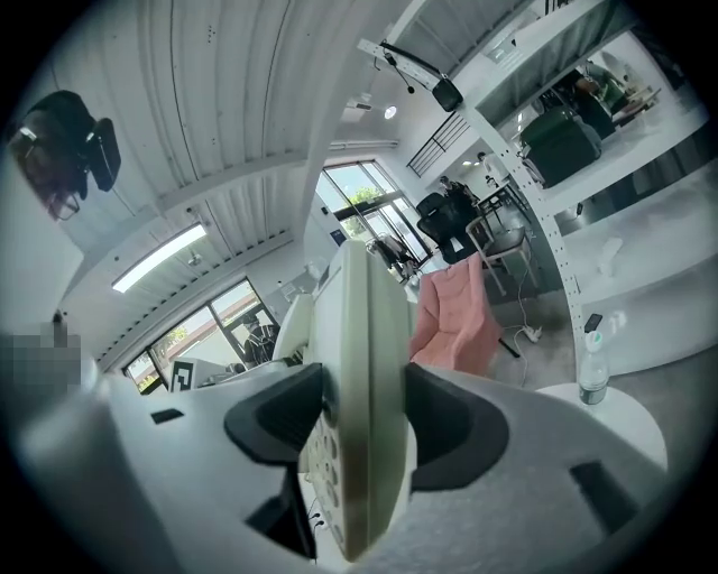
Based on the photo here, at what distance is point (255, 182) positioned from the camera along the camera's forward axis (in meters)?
1.769

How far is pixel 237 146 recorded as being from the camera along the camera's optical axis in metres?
1.171

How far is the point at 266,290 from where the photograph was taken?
300.6 cm

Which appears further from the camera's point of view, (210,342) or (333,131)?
(210,342)

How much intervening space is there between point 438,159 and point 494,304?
6.905 m

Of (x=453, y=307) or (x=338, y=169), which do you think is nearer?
(x=453, y=307)

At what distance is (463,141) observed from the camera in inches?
178.17

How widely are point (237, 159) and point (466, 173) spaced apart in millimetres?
7646

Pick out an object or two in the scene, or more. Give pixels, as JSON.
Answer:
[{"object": "bottle", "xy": [591, 360]}]

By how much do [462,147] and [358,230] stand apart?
201.16 inches

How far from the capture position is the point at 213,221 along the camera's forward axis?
5.749 feet

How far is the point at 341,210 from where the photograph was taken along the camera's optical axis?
4.598 metres

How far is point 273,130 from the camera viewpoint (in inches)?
50.78

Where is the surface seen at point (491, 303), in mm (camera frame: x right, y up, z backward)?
(1200, -220, -1317)

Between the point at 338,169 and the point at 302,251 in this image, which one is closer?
the point at 302,251

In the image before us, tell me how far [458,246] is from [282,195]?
2.586 metres

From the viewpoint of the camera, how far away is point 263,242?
3.111m

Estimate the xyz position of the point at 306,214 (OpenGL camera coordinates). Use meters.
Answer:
(-0.981, 1.176, -2.890)
